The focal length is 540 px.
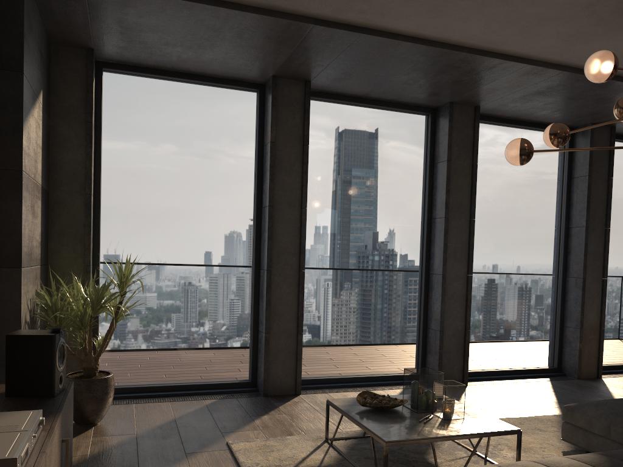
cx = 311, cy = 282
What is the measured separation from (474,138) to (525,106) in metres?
0.62

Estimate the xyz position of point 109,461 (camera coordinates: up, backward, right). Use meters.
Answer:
(-1.13, -3.39, -1.28)

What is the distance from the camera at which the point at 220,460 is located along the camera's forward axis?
11.4 ft

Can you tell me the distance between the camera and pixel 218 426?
4161mm

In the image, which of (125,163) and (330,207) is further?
(330,207)

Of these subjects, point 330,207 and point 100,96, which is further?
point 330,207

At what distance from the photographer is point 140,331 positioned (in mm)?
4987

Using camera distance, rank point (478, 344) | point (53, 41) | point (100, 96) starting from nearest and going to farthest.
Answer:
point (53, 41)
point (100, 96)
point (478, 344)

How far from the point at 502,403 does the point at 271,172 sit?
122 inches

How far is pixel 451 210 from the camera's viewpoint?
5.71 meters

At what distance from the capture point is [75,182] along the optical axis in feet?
14.8

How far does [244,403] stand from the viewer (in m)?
4.85

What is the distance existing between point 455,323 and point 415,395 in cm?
240

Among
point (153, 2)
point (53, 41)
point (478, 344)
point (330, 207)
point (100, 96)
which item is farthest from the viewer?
point (478, 344)

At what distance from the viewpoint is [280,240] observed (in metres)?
5.10

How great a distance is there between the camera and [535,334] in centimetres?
650

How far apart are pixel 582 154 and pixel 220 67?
14.2 ft

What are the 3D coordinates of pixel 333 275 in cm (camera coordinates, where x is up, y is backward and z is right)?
(8, -559, 22)

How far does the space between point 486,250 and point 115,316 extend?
4142 millimetres

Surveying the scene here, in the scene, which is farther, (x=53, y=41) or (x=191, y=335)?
(x=191, y=335)

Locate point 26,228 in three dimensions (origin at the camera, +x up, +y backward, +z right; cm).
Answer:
(35, -347, -184)

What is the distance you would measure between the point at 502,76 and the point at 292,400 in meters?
3.50

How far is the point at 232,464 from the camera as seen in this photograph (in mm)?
3411
